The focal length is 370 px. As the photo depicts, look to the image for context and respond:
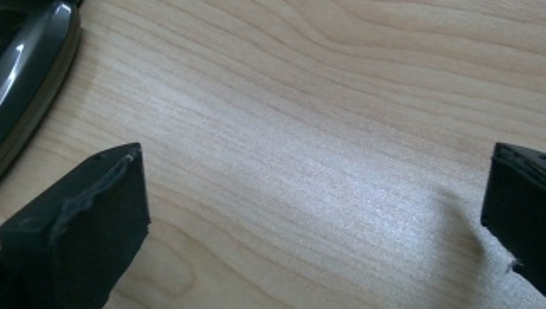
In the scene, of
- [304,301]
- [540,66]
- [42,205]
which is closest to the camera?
[42,205]

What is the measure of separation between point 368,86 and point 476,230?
2.18 inches

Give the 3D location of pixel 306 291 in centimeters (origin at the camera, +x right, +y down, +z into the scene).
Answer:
(0.9, 3.7, 10.0)

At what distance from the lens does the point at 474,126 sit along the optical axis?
0.12 m

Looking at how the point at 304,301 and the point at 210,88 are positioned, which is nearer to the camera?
the point at 304,301

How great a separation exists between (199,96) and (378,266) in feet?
0.26

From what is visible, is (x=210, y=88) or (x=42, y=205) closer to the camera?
(x=42, y=205)

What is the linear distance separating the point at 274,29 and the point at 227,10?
0.02m

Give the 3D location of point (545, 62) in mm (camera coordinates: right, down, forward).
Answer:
(94, -32, 122)

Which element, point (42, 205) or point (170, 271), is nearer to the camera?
point (42, 205)

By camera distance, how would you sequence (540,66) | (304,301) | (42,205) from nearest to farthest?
(42,205) < (304,301) < (540,66)

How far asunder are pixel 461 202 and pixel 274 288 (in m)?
0.06

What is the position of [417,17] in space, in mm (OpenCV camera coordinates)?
(55, -52, 134)

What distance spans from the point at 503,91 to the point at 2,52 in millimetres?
166

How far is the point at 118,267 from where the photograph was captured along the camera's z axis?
7.5cm

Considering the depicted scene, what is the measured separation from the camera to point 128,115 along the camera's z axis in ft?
0.42

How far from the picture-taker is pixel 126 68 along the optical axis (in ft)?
0.44

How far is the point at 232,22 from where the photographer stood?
140 mm

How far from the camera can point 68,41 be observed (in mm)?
130

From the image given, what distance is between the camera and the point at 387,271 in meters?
0.10

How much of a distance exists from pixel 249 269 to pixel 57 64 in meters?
0.10

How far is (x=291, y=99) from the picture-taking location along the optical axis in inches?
4.88

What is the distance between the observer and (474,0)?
0.442ft
